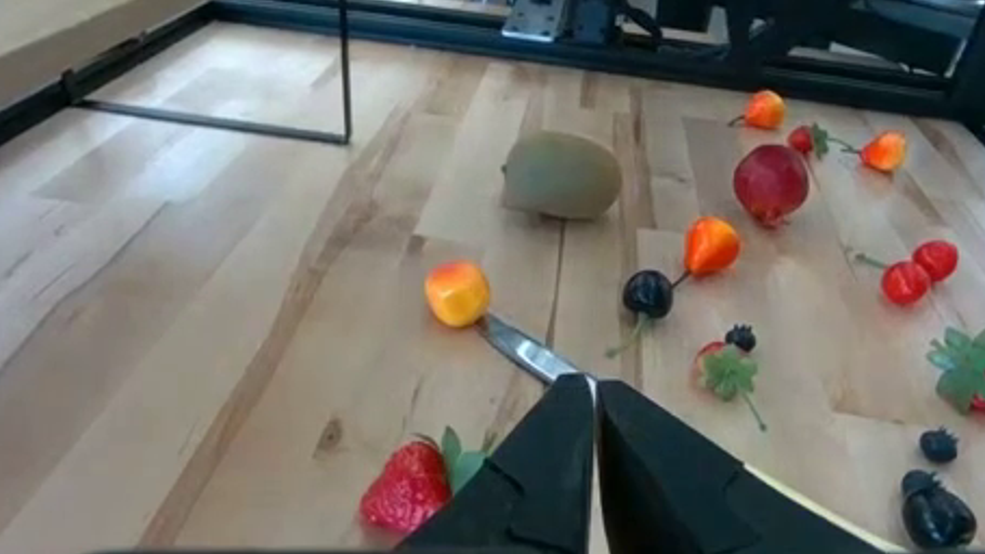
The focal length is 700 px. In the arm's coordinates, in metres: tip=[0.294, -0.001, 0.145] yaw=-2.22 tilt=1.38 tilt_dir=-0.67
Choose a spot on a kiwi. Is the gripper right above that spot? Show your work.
Kiwi: at (559, 169)
Going straight down, the gripper lands: below the picture
Error right in the picture ≈ 0.016 m
Error up in the picture ≈ 0.307 m
Picture right, in the arm's axes = (cos(yaw), sin(yaw)) = (cos(-2.22), sin(-2.22)) = (-0.605, -0.797)
Picture up, in the arm's axes = (-sin(yaw), cos(yaw)) = (0.797, -0.605)
Move = error right × picture right + error up × picture up = 0.016 × (-0.605, -0.797) + 0.307 × (0.797, -0.605) = (0.235, -0.198) m
New position = tip + move = (0.294, -0.001) + (0.235, -0.198) = (0.529, -0.199) m
Length of the move = √(0.235² + (-0.198)²) = 0.307 m
Lined up (within 0.02 m)? 0.307 ≥ 0.02, so no
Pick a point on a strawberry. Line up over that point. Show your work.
Strawberry: at (983, 373)
Going straight down, the gripper lands: below the picture
Error right in the picture ≈ 0.213 m
Error up in the picture ≈ 0.171 m
Picture right, in the arm's axes = (cos(yaw), sin(yaw)) = (cos(-2.22), sin(-2.22)) = (-0.605, -0.797)
Picture up, in the arm's axes = (-sin(yaw), cos(yaw)) = (0.797, -0.605)
Move = error right × picture right + error up × picture up = 0.213 × (-0.605, -0.797) + 0.171 × (0.797, -0.605) = (0.007, -0.273) m
New position = tip + move = (0.294, -0.001) + (0.007, -0.273) = (0.301, -0.274) m
Length of the move = √(0.007² + (-0.273)²) = 0.273 m
Lined up to begin with (within 0.02 m)? 0.273 ≥ 0.02, so no
